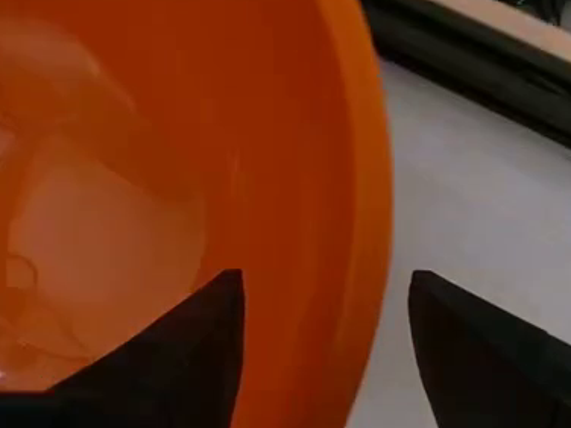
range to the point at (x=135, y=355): 66 mm
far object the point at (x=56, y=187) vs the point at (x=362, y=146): the point at (x=56, y=187)
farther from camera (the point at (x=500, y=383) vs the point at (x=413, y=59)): the point at (x=413, y=59)
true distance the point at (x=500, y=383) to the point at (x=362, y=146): 52 mm
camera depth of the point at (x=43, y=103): 175 mm
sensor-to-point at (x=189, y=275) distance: 166 mm
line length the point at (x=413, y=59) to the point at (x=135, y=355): 154 mm
